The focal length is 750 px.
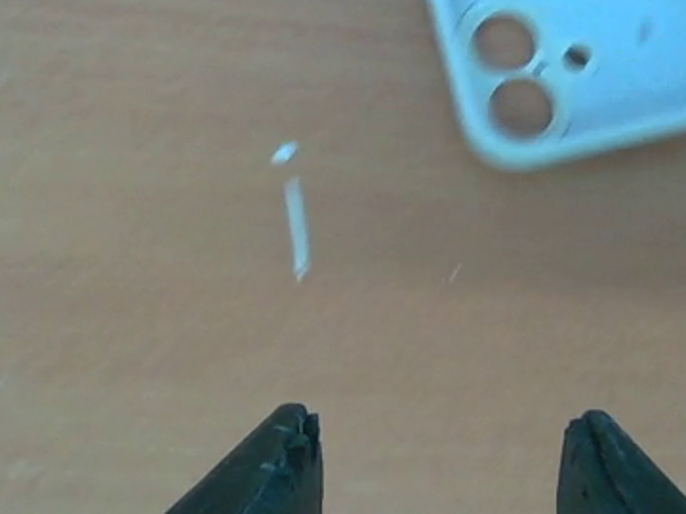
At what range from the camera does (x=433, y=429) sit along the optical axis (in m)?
0.178

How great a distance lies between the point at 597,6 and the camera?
17.7 cm

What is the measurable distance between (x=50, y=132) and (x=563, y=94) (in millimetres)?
131

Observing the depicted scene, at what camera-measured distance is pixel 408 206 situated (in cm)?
18.4

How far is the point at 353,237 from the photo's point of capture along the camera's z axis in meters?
0.185

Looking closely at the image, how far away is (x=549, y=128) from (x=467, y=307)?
48 mm

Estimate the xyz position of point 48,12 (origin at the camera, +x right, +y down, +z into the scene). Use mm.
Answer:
(-78, -66, 203)

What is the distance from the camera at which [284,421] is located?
0.287 feet

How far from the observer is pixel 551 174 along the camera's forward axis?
0.179m

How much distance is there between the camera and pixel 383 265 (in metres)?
0.183

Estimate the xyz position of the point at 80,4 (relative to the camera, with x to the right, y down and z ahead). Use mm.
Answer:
(-69, -67, 202)

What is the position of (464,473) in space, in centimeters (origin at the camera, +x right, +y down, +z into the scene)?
(2.8, 5.0, 17.5)

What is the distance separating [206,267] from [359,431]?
0.054m

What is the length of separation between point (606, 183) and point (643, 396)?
0.169 ft

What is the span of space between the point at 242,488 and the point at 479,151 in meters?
0.126

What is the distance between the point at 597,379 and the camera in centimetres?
17.3

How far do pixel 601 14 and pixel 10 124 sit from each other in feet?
0.506

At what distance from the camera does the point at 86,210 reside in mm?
195
